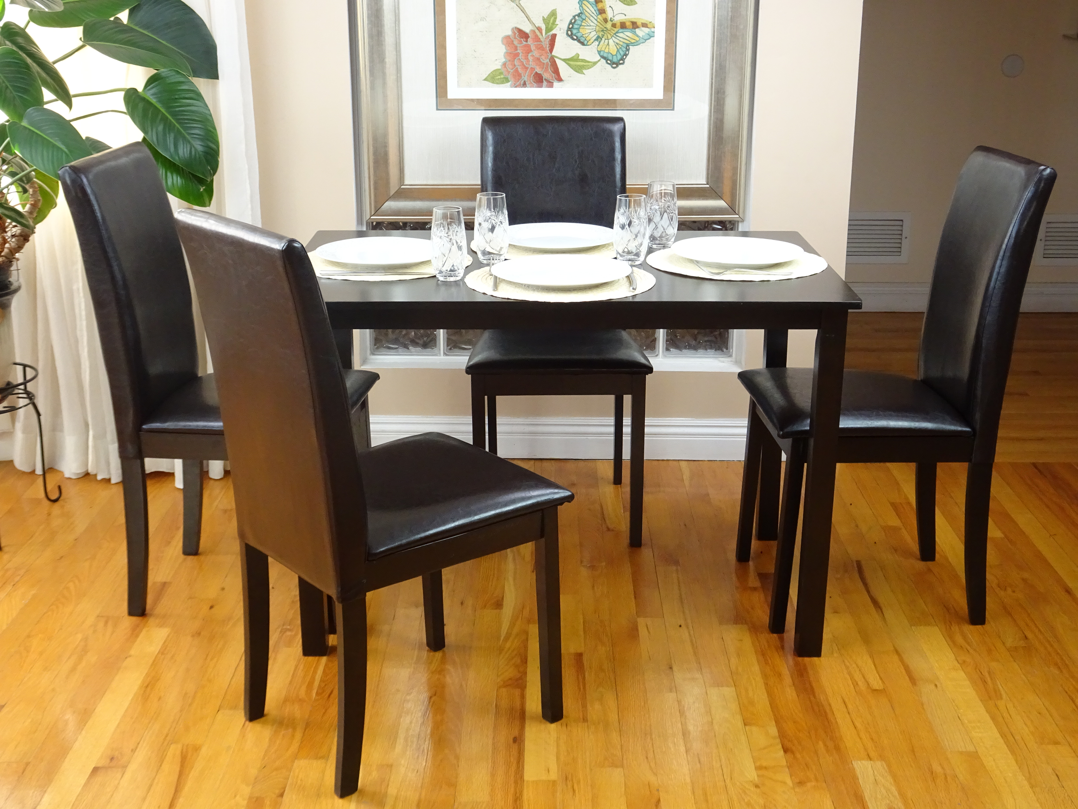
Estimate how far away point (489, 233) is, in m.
2.772
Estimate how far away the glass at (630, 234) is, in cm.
280.4
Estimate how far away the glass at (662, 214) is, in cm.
296.2
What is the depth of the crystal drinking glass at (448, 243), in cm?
266.3
